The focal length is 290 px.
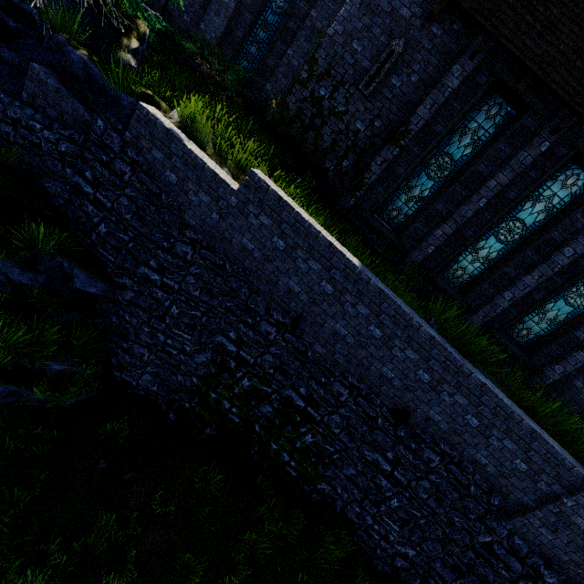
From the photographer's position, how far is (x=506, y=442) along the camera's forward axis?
660 cm

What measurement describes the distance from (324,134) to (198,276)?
21.6 ft

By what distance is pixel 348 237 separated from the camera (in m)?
9.13

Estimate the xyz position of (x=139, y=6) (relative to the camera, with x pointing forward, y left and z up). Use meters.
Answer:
(8.23, 4.31, 8.03)

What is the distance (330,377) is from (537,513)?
5.65 metres

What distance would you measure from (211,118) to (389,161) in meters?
5.46

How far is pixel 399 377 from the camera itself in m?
6.87

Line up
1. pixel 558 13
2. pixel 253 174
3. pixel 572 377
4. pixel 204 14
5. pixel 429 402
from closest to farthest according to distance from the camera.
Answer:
pixel 253 174 < pixel 429 402 < pixel 558 13 < pixel 572 377 < pixel 204 14

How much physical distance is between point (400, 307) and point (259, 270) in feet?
10.9

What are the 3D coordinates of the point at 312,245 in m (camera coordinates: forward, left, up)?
(6.52, -0.46, 1.03)

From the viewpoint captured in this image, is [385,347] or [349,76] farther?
[349,76]

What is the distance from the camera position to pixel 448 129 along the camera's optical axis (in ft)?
28.5

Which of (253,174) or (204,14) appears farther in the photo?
(204,14)

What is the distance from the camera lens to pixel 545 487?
6664mm

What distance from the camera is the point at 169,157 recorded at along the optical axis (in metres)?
6.85

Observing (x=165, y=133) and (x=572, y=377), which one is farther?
(x=572, y=377)

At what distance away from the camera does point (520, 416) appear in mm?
6344

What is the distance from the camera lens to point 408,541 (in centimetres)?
765

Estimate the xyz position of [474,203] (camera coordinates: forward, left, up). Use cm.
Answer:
(894, -557, 272)

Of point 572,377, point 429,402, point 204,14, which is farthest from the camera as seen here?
point 204,14

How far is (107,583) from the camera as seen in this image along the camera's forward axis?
565 cm

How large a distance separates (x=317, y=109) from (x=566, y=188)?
7.92m

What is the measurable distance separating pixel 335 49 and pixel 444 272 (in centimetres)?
802
